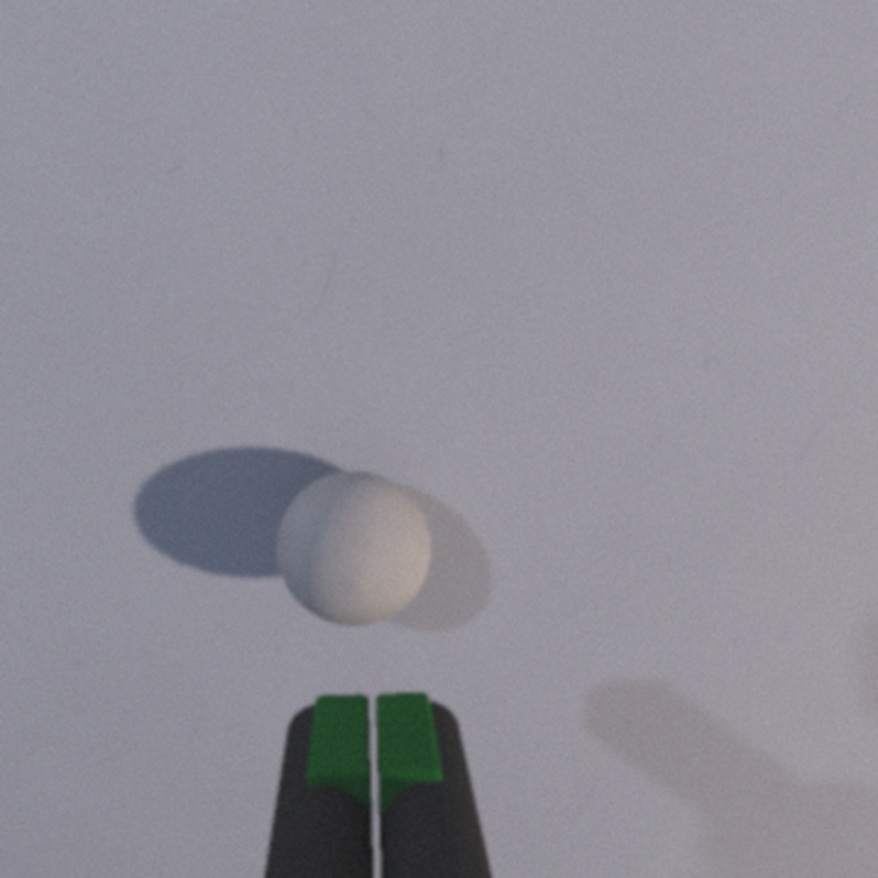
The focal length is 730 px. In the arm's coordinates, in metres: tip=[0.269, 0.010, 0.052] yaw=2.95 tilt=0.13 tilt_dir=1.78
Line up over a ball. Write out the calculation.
Ball: at (353, 549)
Going straight down, the gripper lands at: (352, 547)
Gap right in the picture ≈ 0.000 m
Gap up in the picture ≈ -0.001 m
Picture right, in the arm's axes = (cos(yaw), sin(yaw)) = (cos(2.95), sin(2.95)) = (-0.982, 0.190)
Picture up, in the arm's axes = (-sin(yaw), cos(yaw)) = (-0.190, -0.982)
Move = gap right × picture right + gap up × picture up = 0.000 × (-0.982, 0.190) + (-0.001) × (-0.190, -0.982) = (0.000, 0.001) m
New position = tip + move = (0.269, 0.010) + (0.000, 0.001) = (0.269, 0.011) m
Length of the move = √(0.000² + 0.001²) = 0.001 m
Already lined up (within 0.02 m)? 0.001 < 0.02, so yes
